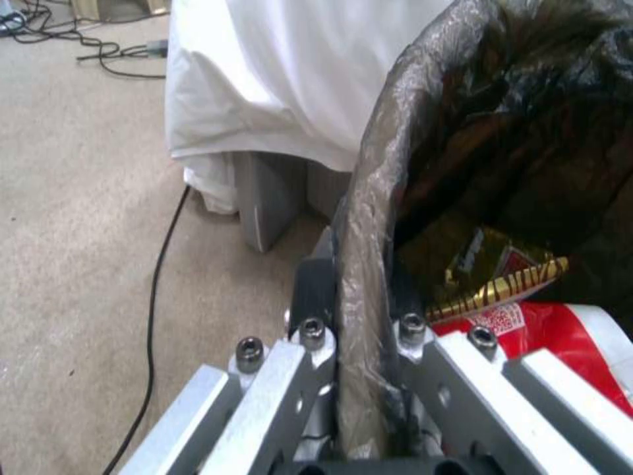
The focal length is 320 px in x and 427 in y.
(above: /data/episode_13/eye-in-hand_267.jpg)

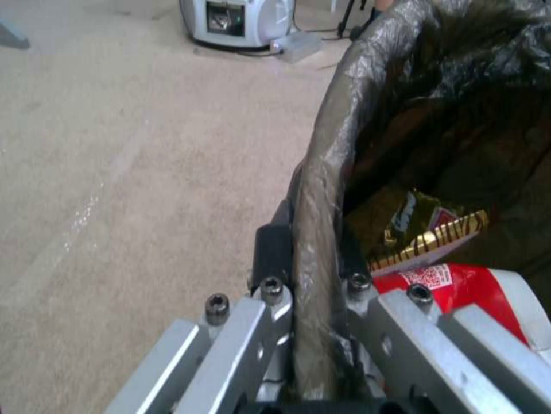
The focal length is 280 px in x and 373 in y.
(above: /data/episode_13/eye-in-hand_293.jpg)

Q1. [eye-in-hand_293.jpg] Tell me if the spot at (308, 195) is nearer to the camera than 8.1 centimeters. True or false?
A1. False.

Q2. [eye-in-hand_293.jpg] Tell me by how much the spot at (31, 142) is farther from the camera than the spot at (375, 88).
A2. 47.2 centimeters.

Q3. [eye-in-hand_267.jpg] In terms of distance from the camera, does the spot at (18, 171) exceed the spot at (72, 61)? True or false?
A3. False.

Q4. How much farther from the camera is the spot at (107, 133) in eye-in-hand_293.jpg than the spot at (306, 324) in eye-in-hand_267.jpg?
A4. 55.9 centimeters.

